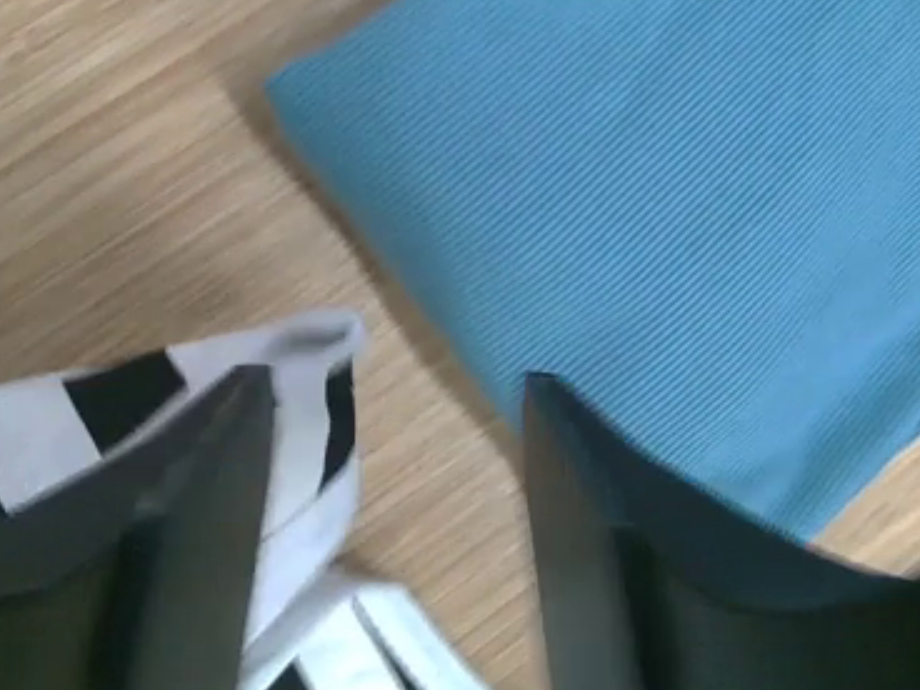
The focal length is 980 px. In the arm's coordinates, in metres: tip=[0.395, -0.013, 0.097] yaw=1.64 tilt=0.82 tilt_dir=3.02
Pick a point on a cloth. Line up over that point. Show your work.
Cloth: pixel (736, 146)
Spot straight below the gripper: (333, 339)
Error right in the image: about 0.084 m
Error up in the image: about 0.042 m
Image right, in the arm's axes = (cos(yaw), sin(yaw)) = (cos(1.64), sin(1.64)) = (-0.069, 0.998)
Image up, in the arm's axes = (-sin(yaw), cos(yaw)) = (-0.998, -0.069)
Move = error right * image right + error up * image up = 0.084 * (-0.069, 0.998) + 0.042 * (-0.998, -0.069) = (-0.048, 0.081) m
Goal = tip + move = (0.395, -0.013) + (-0.048, 0.081) = (0.347, 0.068) m
Distance to move = sqrt((-0.048)^2 + 0.081^2) = 0.094 m
Lined up already (within 0.02 m)? 0.094 >= 0.02, so no
